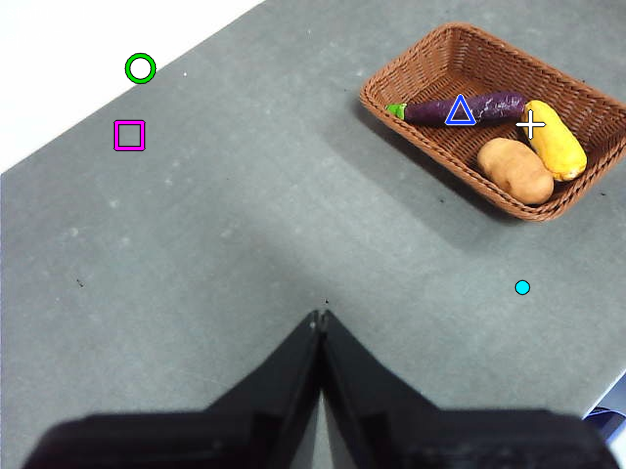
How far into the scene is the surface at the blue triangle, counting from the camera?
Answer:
around 548 mm
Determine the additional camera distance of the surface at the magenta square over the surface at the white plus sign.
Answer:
around 185 mm
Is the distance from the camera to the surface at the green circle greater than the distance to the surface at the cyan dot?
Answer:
yes
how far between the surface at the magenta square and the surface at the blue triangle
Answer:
around 498 mm
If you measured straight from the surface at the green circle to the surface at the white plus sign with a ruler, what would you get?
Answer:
around 612 mm
